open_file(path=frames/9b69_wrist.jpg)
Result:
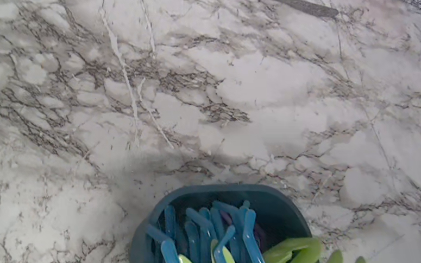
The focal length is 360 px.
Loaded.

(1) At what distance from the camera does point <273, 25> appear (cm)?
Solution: approx. 52.9 cm
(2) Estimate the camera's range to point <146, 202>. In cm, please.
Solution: approx. 34.4 cm
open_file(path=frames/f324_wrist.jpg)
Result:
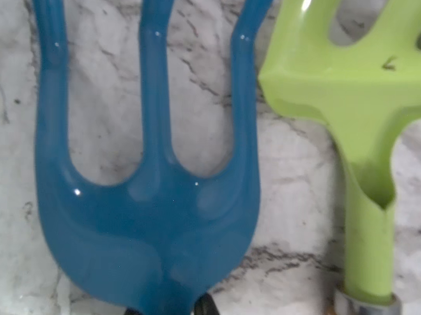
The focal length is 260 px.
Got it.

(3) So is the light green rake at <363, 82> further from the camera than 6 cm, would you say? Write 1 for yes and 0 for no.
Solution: 1
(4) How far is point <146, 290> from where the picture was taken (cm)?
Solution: approx. 7.8 cm
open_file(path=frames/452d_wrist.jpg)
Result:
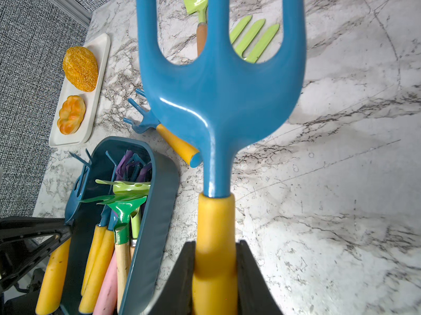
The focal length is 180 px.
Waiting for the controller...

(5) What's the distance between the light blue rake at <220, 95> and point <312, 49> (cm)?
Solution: approx. 22.8 cm
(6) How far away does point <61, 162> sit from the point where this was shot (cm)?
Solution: approx. 51.4 cm
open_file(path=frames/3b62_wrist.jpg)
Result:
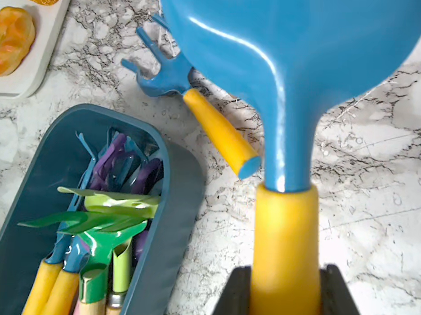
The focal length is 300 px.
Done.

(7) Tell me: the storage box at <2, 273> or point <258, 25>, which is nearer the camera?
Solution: point <258, 25>
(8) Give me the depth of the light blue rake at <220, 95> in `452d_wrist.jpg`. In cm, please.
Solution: approx. 7.1 cm
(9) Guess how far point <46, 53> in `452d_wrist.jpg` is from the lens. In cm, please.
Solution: approx. 62.1 cm
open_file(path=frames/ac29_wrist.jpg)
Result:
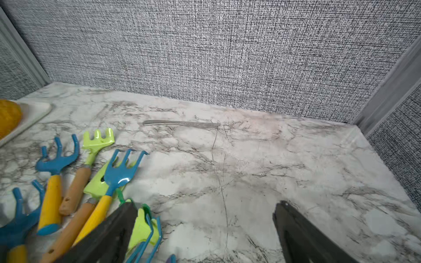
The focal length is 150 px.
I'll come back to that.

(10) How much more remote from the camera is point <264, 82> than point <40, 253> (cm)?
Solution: approx. 21.9 cm
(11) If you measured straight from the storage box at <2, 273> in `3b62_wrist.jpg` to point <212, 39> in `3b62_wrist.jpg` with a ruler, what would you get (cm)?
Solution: approx. 34.1 cm
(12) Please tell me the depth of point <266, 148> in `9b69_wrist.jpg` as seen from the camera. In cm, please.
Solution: approx. 44.8 cm
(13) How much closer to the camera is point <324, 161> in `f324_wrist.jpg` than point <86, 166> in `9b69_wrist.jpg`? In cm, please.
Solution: 22.7 cm
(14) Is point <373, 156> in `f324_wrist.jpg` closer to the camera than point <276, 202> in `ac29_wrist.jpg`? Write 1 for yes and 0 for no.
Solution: 1
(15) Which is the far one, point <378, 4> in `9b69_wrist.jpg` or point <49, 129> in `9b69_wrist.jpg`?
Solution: point <378, 4> in `9b69_wrist.jpg`
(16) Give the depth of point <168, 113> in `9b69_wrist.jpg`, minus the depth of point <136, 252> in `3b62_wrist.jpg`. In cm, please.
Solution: 10.5 cm
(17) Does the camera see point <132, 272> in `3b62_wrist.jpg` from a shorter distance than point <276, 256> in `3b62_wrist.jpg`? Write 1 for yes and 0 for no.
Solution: 0
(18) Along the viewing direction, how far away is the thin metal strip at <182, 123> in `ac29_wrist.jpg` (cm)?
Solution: approx. 44.5 cm
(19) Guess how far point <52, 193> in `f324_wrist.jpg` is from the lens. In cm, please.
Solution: approx. 7.5 cm
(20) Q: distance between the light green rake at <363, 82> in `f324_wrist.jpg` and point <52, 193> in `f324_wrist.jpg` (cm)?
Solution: approx. 10.1 cm
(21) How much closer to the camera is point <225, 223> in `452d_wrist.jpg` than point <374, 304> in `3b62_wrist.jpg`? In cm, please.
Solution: 13.5 cm
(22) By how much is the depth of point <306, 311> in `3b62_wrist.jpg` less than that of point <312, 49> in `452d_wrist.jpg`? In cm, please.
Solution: 15.2 cm
